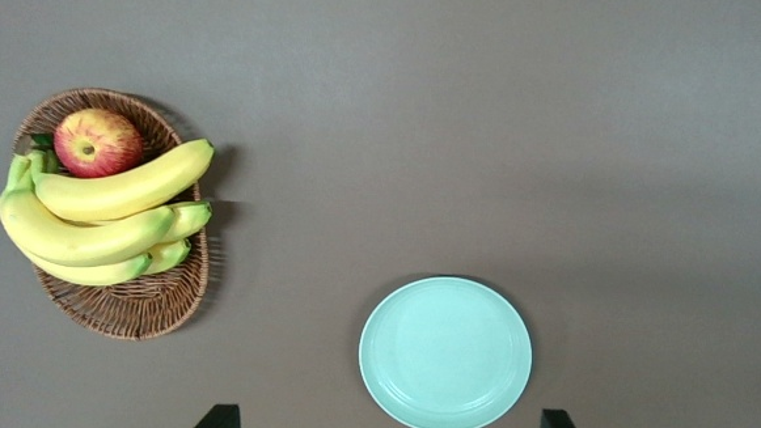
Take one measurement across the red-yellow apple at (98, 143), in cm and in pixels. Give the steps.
Physical size ≈ 6.7 cm
Edges: (98, 109), (98, 177)
Apparent size = 177 − 109 = 68 px
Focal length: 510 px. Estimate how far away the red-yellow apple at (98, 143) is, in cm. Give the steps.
Depth = focal length × physical size / apparent size = 510 × 6.7 / 68 = 50.2 cm
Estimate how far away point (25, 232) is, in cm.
49.1
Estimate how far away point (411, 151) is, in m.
0.55
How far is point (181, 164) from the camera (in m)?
0.50
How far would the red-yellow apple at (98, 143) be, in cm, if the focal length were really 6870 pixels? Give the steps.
Depth = focal length × physical size / apparent size = 6870 × 6.7 / 68 = 676.9 cm
